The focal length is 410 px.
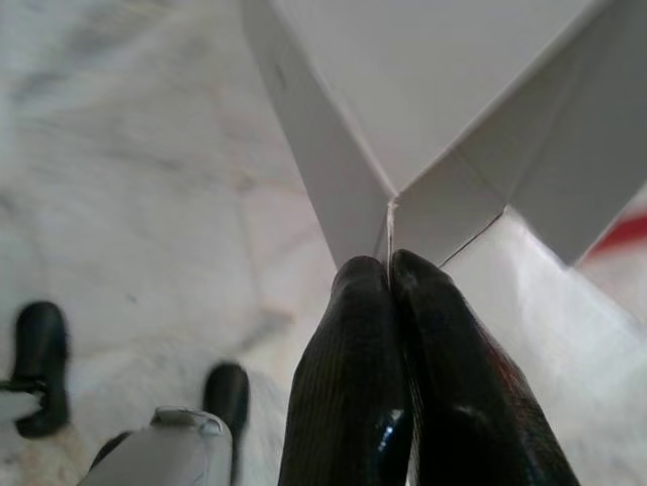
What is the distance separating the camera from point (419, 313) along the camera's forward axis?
0.221 ft

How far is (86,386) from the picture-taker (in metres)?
0.605

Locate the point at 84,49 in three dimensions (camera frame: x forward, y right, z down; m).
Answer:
(0.857, -0.492, -0.392)

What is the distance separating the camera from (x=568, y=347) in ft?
2.201

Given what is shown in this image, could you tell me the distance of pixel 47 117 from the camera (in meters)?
0.828

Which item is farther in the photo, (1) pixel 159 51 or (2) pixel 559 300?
(1) pixel 159 51

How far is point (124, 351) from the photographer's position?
0.614 meters

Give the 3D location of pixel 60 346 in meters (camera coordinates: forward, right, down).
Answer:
(0.606, -0.384, 0.160)

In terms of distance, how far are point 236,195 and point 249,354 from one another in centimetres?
25.1

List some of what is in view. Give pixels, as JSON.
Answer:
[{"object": "carton", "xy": [445, 101]}]

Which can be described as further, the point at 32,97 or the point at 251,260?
the point at 32,97

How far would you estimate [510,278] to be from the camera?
67.1cm

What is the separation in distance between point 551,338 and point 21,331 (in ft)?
2.671

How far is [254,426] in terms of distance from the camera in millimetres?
611

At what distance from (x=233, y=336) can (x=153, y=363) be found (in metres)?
0.123

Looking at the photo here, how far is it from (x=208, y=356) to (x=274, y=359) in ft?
0.324

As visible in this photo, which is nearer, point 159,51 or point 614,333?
point 614,333

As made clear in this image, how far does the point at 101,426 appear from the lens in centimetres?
59.8
